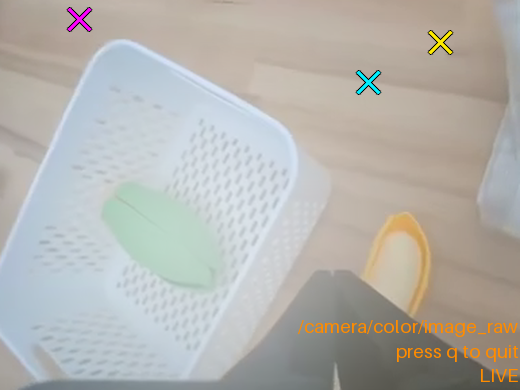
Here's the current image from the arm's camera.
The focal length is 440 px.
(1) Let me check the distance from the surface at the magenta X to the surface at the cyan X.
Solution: Roughly 10.6 inches.
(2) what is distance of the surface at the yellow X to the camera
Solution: Roughly 10.0 inches.
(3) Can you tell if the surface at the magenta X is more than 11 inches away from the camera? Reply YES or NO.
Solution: YES.
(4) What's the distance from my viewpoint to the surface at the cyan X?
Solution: Roughly 10.7 inches.
